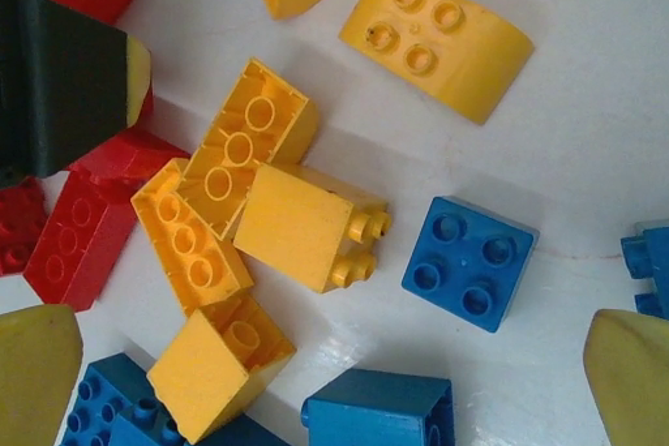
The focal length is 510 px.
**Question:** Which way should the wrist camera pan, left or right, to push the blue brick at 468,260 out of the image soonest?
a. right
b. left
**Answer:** b

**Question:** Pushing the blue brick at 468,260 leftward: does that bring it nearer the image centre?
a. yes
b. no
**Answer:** a

